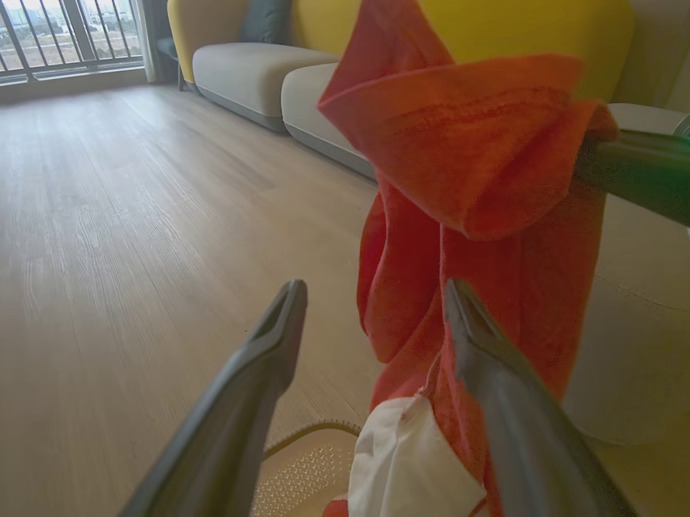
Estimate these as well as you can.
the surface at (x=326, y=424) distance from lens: 0.472 metres
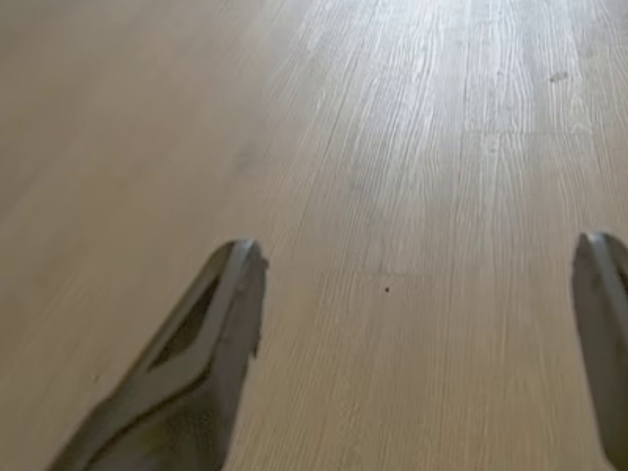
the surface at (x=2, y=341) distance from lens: 0.845 metres
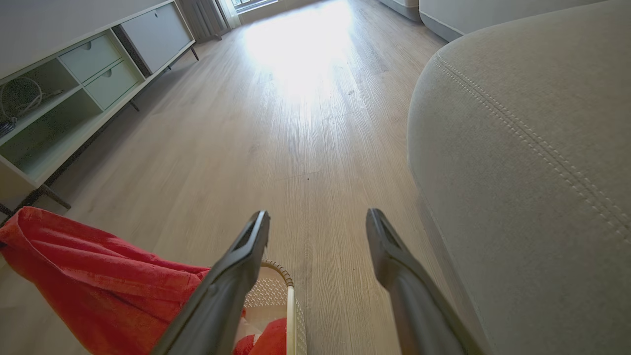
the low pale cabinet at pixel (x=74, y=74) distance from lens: 1.130 metres
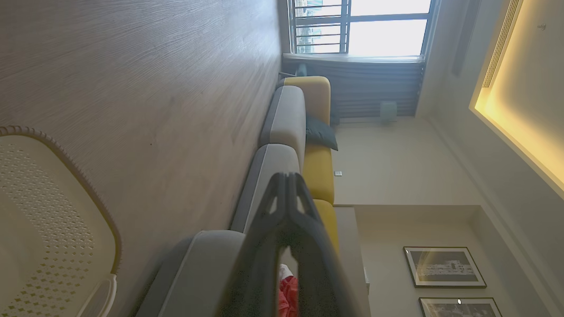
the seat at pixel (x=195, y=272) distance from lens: 0.718 metres
